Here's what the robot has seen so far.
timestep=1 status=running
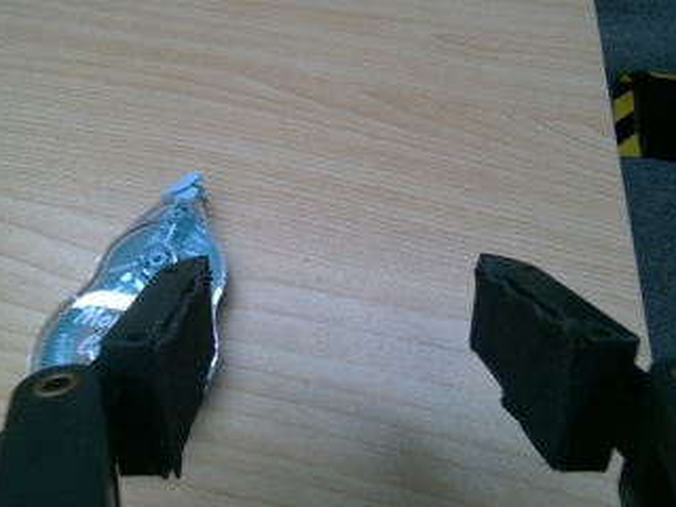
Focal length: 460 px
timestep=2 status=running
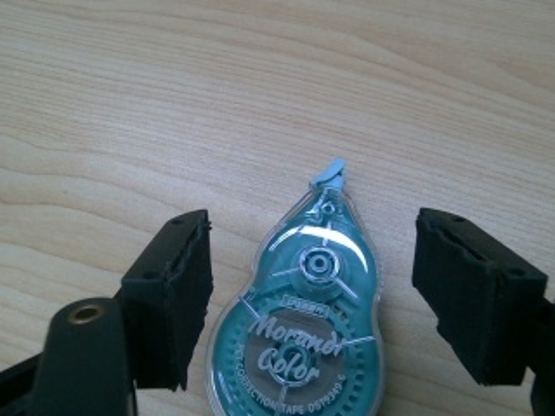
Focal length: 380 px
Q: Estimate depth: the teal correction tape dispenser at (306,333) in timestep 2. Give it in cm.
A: It's 10.7 centimetres away.
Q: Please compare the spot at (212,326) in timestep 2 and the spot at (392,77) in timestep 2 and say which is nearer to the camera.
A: That's the spot at (212,326) in timestep 2.
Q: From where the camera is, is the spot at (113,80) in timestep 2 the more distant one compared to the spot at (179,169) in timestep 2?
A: yep
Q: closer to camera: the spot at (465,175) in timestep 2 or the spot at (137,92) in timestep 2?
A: The spot at (465,175) in timestep 2 is closest.
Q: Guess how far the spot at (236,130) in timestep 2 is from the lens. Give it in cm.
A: Around 16.1 centimetres.
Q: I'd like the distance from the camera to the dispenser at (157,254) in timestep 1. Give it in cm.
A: It's roughly 14.1 centimetres from the lens.
